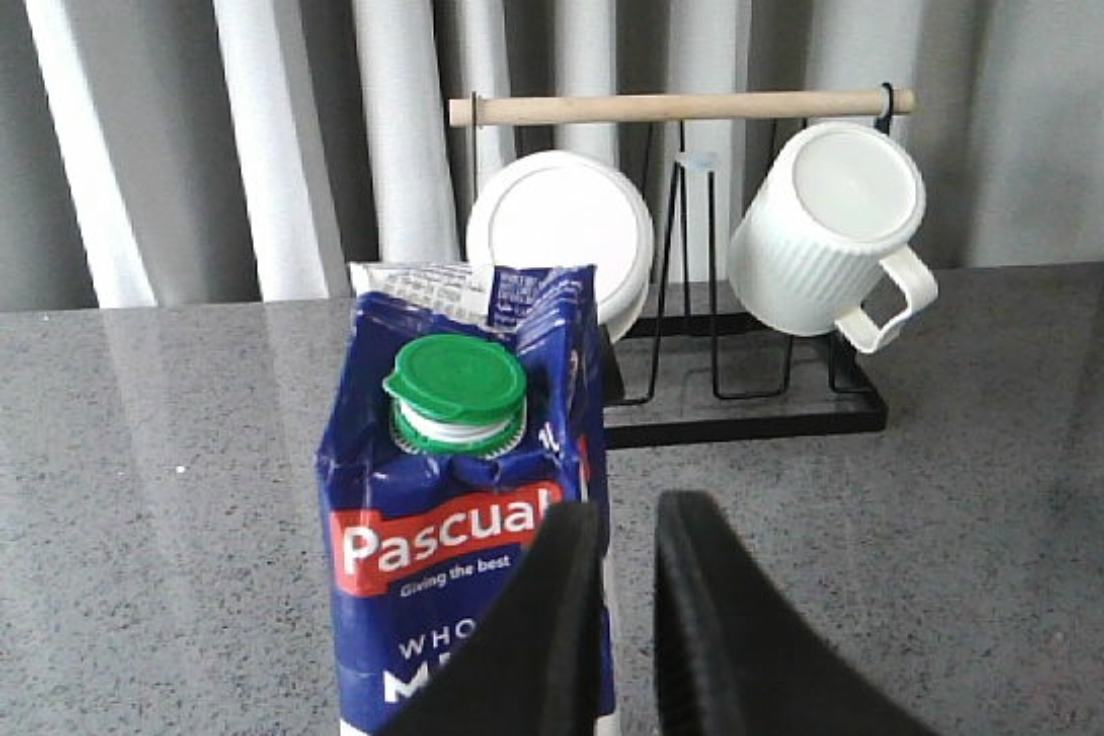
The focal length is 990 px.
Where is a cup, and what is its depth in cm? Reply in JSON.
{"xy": [835, 213], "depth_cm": 48.0}
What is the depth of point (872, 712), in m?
0.07
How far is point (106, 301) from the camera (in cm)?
69.6
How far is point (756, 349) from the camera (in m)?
0.64
